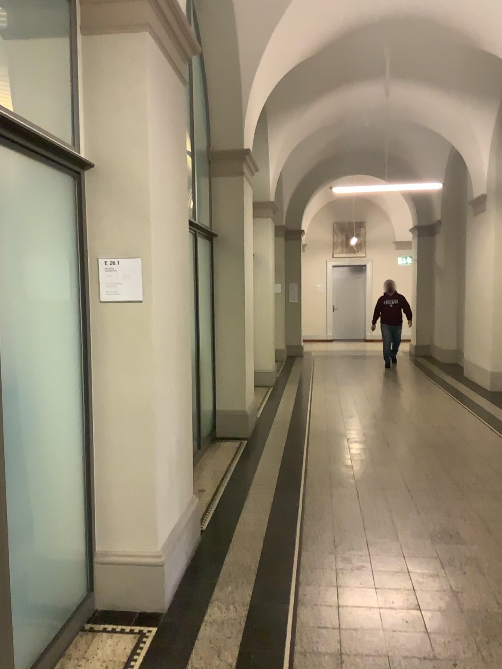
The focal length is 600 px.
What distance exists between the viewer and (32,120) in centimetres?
281

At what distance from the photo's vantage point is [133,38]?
279 centimetres

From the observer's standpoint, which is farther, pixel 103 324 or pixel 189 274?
pixel 189 274

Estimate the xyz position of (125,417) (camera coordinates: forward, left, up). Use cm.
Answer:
(294, 62, -41)

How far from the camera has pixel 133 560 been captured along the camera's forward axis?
296 centimetres

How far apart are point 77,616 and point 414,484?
2885mm

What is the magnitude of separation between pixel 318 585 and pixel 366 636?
0.49 m

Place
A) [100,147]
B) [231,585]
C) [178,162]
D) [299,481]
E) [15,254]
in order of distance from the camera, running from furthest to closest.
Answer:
1. [299,481]
2. [178,162]
3. [231,585]
4. [100,147]
5. [15,254]

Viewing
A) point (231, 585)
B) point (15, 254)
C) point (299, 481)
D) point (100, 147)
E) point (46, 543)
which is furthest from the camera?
point (299, 481)

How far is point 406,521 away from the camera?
405 cm

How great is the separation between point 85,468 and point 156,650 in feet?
2.95

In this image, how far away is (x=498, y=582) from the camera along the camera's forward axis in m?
3.21

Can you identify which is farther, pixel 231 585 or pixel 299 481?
pixel 299 481

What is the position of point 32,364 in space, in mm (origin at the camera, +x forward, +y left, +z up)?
(2481, 903, -122)

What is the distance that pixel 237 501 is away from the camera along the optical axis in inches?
175

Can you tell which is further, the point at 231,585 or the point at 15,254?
the point at 231,585

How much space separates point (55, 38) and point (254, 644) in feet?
8.99

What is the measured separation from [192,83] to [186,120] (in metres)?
0.21

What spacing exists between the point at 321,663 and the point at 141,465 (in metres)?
1.20

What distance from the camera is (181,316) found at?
3.45m

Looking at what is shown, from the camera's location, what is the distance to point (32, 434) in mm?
2393

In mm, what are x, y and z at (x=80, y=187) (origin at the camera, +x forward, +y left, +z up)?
(2914, 830, 716)

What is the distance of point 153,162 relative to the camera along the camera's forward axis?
2874 millimetres
